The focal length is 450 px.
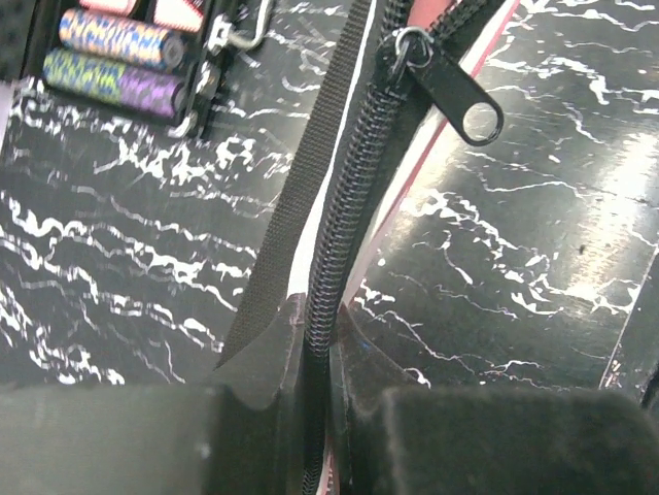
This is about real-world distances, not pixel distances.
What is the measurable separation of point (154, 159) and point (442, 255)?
317mm

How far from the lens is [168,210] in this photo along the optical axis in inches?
18.69

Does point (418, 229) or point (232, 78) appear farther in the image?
point (232, 78)

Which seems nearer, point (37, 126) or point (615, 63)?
point (615, 63)

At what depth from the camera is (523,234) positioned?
0.366 m

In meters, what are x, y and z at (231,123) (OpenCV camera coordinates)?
(-0.099, -0.125, 0.450)

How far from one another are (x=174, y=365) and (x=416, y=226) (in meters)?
0.293

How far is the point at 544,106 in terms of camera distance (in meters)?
0.361

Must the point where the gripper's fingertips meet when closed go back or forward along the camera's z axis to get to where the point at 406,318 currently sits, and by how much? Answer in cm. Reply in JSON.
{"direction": "forward", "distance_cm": 24.8}

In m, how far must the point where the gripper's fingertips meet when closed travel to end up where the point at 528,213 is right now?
0.277

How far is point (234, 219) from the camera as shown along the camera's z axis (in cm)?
45.0

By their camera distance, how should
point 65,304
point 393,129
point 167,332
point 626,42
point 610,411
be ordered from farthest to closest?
point 65,304, point 167,332, point 626,42, point 393,129, point 610,411

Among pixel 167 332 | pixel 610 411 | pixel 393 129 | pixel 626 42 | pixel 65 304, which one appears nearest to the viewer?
pixel 610 411

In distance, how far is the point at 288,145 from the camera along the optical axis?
0.430 metres

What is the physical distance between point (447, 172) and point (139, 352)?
0.374 m

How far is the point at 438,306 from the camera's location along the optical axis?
0.388m

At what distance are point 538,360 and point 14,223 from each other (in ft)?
1.983

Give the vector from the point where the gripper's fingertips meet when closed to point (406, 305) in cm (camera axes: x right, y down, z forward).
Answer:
(7.2, 3.2, 24.8)

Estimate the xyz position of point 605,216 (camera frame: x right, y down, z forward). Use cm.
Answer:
(21.5, -2.4, 34.8)

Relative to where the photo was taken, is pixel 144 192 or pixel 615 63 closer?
pixel 615 63

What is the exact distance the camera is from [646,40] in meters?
0.339

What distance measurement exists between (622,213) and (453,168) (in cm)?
13.3

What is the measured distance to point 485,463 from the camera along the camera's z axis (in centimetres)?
3.0

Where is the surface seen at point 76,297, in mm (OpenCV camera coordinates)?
(-296, 59, 516)

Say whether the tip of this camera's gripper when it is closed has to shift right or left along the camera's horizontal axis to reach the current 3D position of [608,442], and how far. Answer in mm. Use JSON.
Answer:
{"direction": "right", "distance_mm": 24}

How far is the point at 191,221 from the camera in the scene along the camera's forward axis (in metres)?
0.466

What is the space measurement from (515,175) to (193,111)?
296 millimetres
